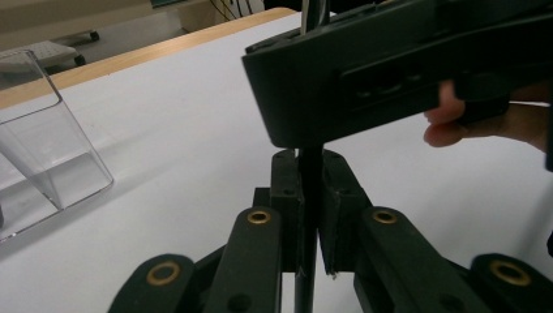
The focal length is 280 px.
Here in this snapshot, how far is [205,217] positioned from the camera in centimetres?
22.2

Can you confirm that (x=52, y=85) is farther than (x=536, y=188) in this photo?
No

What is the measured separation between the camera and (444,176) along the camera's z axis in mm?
249

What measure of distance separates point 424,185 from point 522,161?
104 mm

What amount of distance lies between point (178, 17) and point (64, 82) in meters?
2.029

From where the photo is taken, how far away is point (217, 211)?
22.6 cm

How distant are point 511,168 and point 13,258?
1.334 ft

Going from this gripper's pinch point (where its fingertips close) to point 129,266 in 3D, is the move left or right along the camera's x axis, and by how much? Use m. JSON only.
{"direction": "left", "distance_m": 0.111}

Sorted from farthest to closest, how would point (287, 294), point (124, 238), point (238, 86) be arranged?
point (238, 86) > point (124, 238) > point (287, 294)

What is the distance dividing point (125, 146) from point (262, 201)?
0.792 ft

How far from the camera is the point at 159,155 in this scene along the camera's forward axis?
0.269 metres

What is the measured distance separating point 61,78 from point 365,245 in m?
0.492

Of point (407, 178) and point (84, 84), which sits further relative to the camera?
point (84, 84)

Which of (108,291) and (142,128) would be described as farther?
(142,128)

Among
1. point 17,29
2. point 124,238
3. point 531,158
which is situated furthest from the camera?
point 17,29

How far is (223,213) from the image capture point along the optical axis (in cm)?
22.5

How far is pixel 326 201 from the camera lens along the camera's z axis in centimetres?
8.5

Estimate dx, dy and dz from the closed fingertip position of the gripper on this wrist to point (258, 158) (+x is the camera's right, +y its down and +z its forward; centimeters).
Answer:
(-2.7, -0.6, 15.3)

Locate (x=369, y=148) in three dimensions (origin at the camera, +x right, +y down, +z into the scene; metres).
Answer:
(0.090, -0.008, 0.275)

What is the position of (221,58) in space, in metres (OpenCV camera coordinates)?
(-0.081, -0.142, 0.407)

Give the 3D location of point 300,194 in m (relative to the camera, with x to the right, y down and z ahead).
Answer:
(0.007, 0.011, 0.080)

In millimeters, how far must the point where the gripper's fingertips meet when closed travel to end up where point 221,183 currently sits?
145

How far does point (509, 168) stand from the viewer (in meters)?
0.254

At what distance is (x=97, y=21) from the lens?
1.221 meters

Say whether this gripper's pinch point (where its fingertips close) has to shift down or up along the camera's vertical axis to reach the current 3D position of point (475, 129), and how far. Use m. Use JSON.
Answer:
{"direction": "up", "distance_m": 0.020}

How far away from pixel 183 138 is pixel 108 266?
0.133 metres

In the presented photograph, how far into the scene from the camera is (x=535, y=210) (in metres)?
0.222
